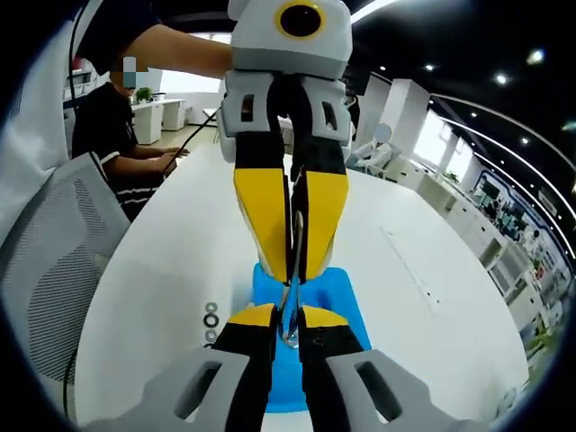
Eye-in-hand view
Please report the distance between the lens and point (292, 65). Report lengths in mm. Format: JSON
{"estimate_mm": 96}

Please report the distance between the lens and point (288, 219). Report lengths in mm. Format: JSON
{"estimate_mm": 80}

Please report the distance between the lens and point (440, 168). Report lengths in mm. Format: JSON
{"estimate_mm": 3980}

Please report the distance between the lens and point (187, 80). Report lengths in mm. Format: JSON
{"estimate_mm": 3032}

